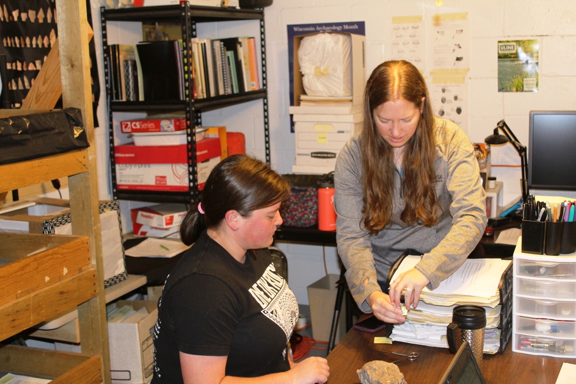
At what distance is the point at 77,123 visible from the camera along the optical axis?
1.87m

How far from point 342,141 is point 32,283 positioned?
5.84 ft

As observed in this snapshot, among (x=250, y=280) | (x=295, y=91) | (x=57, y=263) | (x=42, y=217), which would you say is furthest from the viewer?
(x=295, y=91)

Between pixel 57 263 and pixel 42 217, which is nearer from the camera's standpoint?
pixel 57 263

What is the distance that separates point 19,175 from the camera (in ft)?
5.44

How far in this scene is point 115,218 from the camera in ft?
8.09

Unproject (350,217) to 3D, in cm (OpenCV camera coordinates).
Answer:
(19, 8, 186)

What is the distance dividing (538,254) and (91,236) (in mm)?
1358

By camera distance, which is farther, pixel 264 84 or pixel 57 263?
pixel 264 84

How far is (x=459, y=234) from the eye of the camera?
1.69m

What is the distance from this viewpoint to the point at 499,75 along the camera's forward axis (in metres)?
2.99

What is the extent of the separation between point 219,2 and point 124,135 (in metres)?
0.86

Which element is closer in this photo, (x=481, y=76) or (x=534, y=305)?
(x=534, y=305)

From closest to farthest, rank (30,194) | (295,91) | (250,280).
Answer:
(250,280), (30,194), (295,91)

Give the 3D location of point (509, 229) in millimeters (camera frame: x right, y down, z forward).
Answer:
(1028, 176, 2785)

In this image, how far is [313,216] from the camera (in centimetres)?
288

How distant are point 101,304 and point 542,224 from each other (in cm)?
138

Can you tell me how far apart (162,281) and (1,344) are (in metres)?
0.68

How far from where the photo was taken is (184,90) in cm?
283

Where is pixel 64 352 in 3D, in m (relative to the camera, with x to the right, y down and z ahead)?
(-0.74, 0.53, 1.98)

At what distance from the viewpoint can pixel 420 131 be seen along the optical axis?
5.97 feet

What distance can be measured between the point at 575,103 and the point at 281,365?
2130mm

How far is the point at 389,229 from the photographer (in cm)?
190
